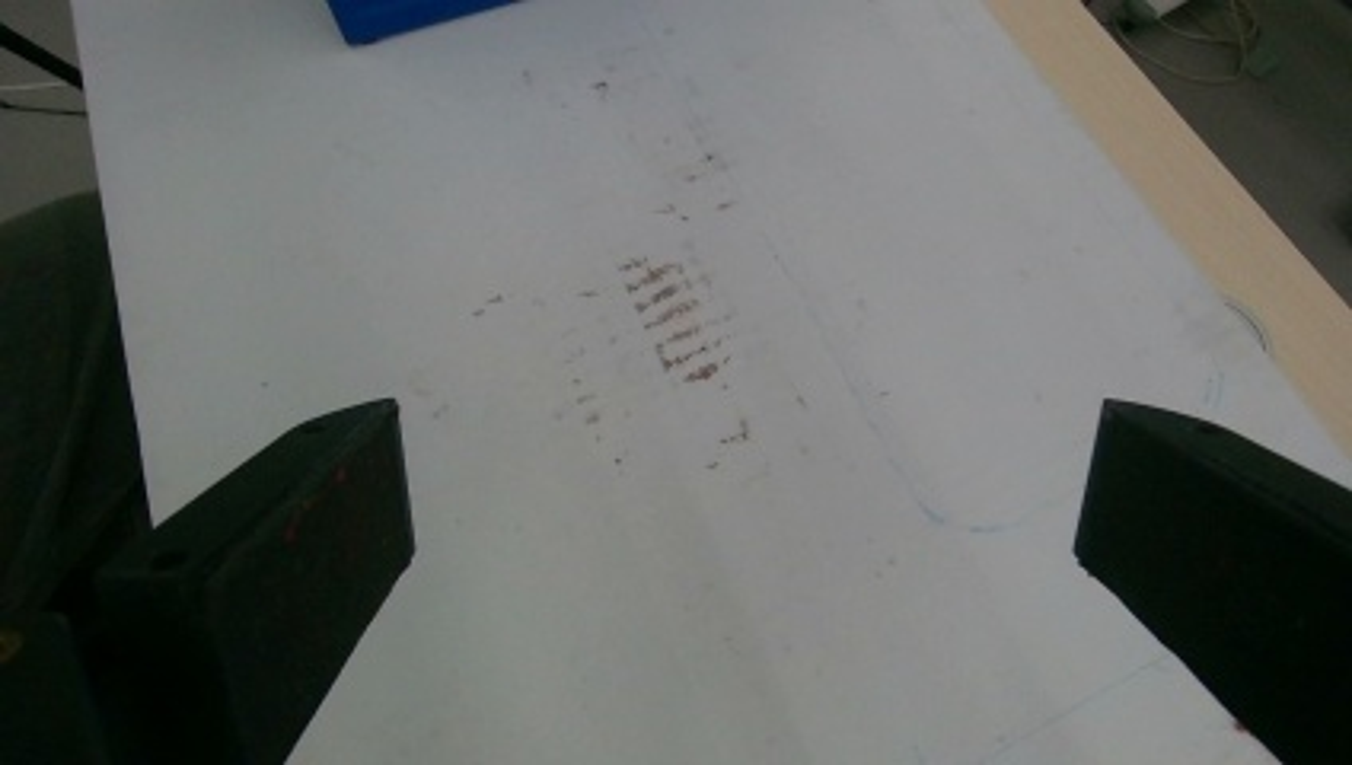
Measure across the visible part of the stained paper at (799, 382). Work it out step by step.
Actual span ~ 54.5 cm
Opposite edges: (132, 382), (1289, 382)
Apparent span = 1289 - 132 = 1157 px
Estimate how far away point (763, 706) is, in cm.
27.0
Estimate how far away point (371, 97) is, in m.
0.374
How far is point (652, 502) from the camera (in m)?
0.298
